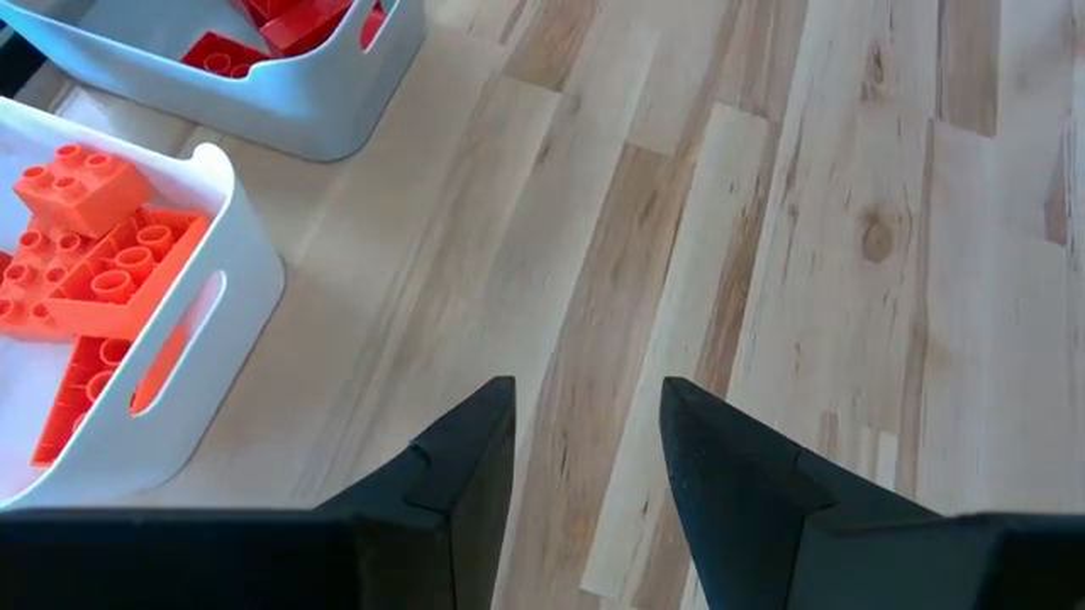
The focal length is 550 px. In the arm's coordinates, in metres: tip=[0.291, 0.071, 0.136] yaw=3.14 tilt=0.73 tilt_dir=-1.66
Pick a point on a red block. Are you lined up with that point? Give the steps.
Red block: at (221, 56)
Where the gripper would land if lowered vertically: (546, 476)
Gap right in the image ≈ -0.168 m
Gap up in the image ≈ 0.202 m
Image right, in the arm's axes = (cos(yaw), sin(yaw)) = (cos(3.14), sin(3.14)) = (-1.000, 0.002)
Image up, in the arm's axes = (-sin(yaw), cos(yaw)) = (-0.002, -1.000)
Move = gap right × image right + gap up × image up = -0.168 × (-1.000, 0.002) + 0.202 × (-0.002, -1.000) = (0.168, -0.202) m
Target = tip + move = (0.291, 0.071) + (0.168, -0.202) = (0.459, -0.131) m
Distance to move = √(0.168² + (-0.202)²) = 0.263 m
Lined up (within 0.02 m)? 0.263 ≥ 0.02, so no
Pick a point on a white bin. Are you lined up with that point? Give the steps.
White bin: at (302, 107)
Where the gripper would land if lowered vertically: (546, 476)
Gap right in the image ≈ -0.114 m
Gap up in the image ≈ 0.154 m
Image right, in the arm's axes = (cos(yaw), sin(yaw)) = (cos(3.14), sin(3.14)) = (-1.000, 0.002)
Image up, in the arm's axes = (-sin(yaw), cos(yaw)) = (-0.002, -1.000)
Move = gap right × image right + gap up × image up = -0.114 × (-1.000, 0.002) + 0.154 × (-0.002, -1.000) = (0.114, -0.154) m
Target = tip + move = (0.291, 0.071) + (0.114, -0.154) = (0.405, -0.083) m
Distance to move = √(0.114² + (-0.154)²) = 0.192 m
Lined up (within 0.02 m)? 0.192 ≥ 0.02, so no
